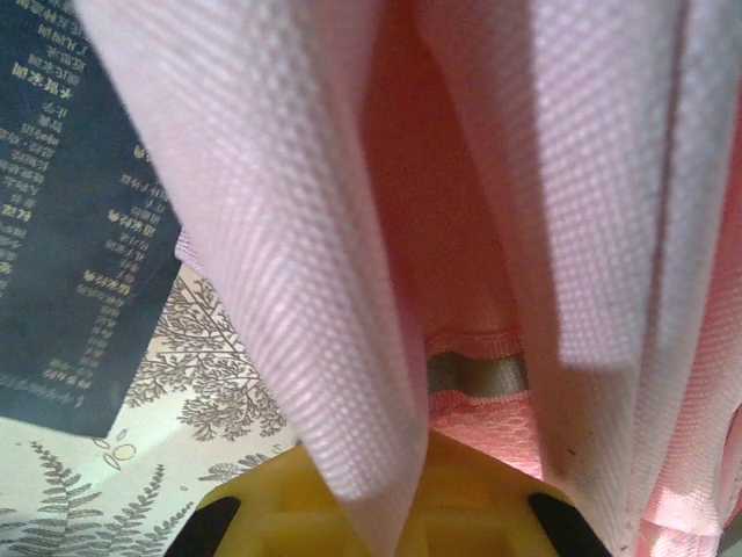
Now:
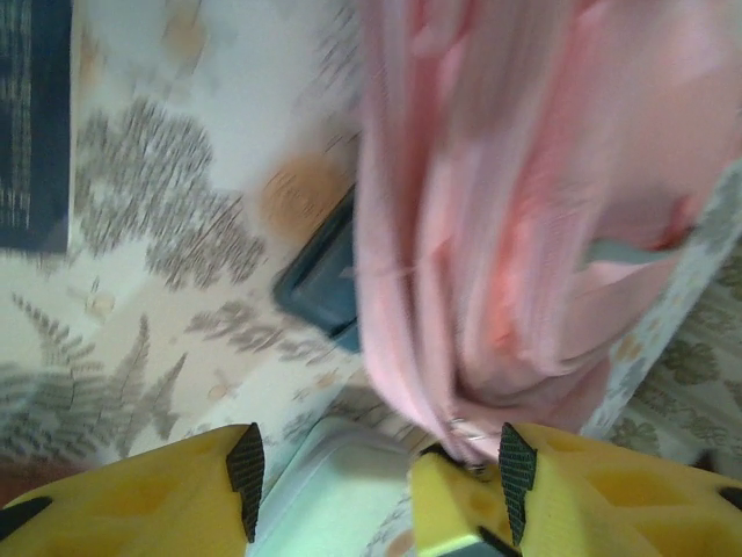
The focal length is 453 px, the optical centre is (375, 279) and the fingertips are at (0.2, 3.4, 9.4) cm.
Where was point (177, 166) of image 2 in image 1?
[234, 332]
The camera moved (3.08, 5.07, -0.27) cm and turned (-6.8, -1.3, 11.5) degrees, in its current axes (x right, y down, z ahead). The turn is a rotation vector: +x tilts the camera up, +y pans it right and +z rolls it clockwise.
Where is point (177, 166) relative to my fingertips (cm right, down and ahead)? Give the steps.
In image 1: (234, 332)
Lens distortion: small
With the camera's turn undone = (234, 332) rotated by (6.8, 1.3, -11.5) degrees = (254, 304)
Shift in y = 304 - 166 = 138 px
Pixels from centre = 304 - 279 = 25 px
Depth = (focal length * move down - pixels from centre * move ahead) / shift = (453 * 5.07 - 25 * (-0.27)) / 138 = (2296.71 - (-6.75)) / 138 = 2303.46 / 138 = 16.7 cm
Right of the camera = (x - centre x) * depth / focal length = (177 - 375) * 16.7 / 453 = -7.3 cm
Down from the camera = (y - centre y) * depth / focal length = (166 - 279) * 16.7 / 453 = -4.2 cm
Offset = (right, down, depth) - fingertips = (-7.3, -4.2, 16.7) - (0.2, 3.4, 9.4) = (-7.5, -7.6, 7.3) cm
Between the fingers? no
